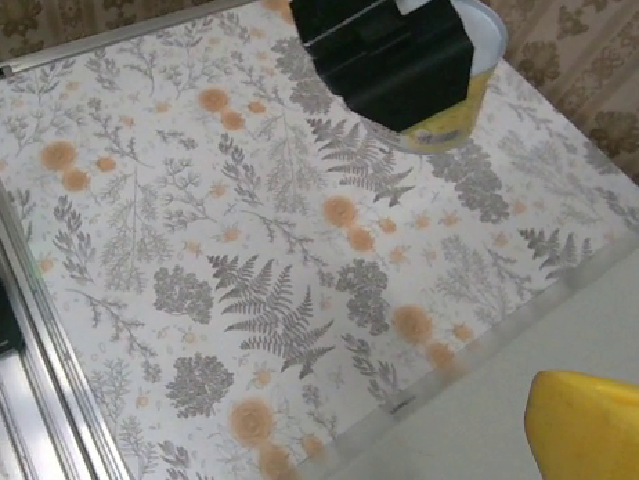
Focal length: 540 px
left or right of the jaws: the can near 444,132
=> right
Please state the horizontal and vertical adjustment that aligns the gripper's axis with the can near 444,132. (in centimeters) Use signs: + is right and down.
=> (11.1, 2.7)
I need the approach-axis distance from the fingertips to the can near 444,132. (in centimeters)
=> 22.6
